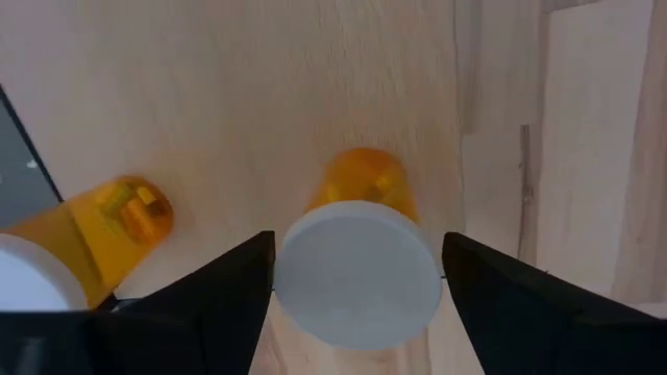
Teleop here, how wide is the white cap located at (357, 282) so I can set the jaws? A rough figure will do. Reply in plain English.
The real width of the white cap located at (357, 282) is roughly 4cm.
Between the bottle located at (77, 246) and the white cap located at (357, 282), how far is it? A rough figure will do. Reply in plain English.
The estimated distance from the bottle located at (77, 246) to the white cap located at (357, 282) is 10cm.
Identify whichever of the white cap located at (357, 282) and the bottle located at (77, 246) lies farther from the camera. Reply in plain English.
Of the white cap located at (357, 282) and the bottle located at (77, 246), the one with the larger depth is the bottle.
